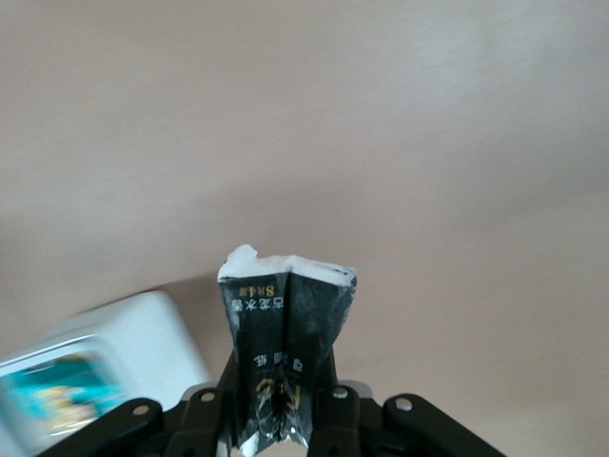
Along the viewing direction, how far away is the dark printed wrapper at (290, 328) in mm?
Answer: 121 mm
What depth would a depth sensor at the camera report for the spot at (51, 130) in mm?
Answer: 391 mm
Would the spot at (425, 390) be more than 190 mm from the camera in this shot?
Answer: yes
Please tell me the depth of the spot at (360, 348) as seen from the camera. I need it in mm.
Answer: 413 mm
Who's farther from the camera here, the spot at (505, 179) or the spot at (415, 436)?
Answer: the spot at (505, 179)
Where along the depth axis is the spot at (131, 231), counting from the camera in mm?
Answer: 409 mm
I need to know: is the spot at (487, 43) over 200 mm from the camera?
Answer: yes
